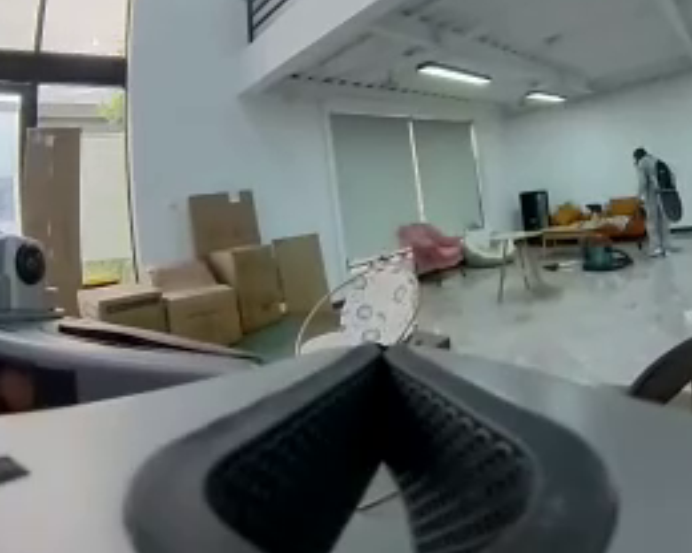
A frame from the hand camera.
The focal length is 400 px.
Q: Please tell me the depth of pixel (456, 261) as seen from the camera.
A: Around 5.09 meters
Q: Farther one, pixel (227, 320) or pixel (214, 67)?
A: Pixel (214, 67)
Q: Checking: how far is pixel (27, 200) from my camera right now?
A: Around 2.81 meters
Q: Q: distance between pixel (214, 67) and pixel (456, 261)?
A: Around 3.66 meters
Q: What distance separates pixel (246, 323) from the camera?
A: Around 3.27 meters
